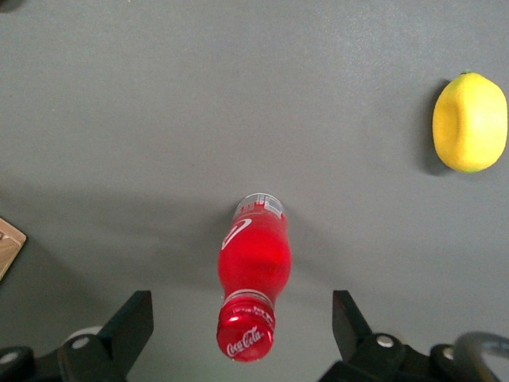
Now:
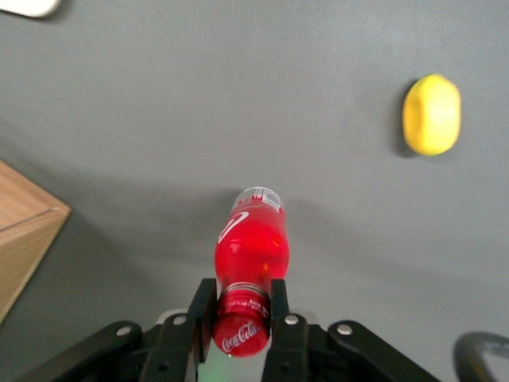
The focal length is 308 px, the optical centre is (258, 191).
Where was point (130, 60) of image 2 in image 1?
[100, 56]
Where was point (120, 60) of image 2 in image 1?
[88, 56]
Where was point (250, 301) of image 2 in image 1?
moved
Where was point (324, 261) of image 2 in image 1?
hidden
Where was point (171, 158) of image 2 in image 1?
[150, 175]
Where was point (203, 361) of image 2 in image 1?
on the gripper
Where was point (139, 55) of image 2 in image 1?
[111, 50]
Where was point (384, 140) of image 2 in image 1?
[408, 153]
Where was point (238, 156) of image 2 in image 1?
[231, 173]
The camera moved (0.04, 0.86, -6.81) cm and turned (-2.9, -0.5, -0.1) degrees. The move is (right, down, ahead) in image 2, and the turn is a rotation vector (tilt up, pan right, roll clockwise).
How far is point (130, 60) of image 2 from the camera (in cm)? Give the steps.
Same point in image 1: (100, 56)
Lens distortion: small
Corrected for the turn = (100, 56) rotated by (2.9, 0.5, 0.1) degrees = (100, 37)
Shift in x = 100 - 130 = -30 px
Pixels from centre = 100 - 258 = -158 px
Depth = (focal length * move right - pixels from centre * move ahead) / shift = (308 * 0.04 - (-158) * (-6.81)) / (-30) = (12.32 - 1075.98) / (-30) = -1063.66 / (-30) = 35.5 cm
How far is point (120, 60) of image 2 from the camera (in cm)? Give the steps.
Same point in image 1: (88, 56)
Lens distortion: small
Corrected for the turn = (88, 56) rotated by (2.9, 0.5, 0.1) degrees = (88, 37)
Shift in x = 88 - 120 = -32 px
Pixels from centre = 88 - 258 = -170 px
Depth = (focal length * move right - pixels from centre * move ahead) / shift = (308 * 0.04 - (-170) * (-6.81)) / (-32) = (12.32 - 1157.7) / (-32) = -1145.38 / (-32) = 35.8 cm
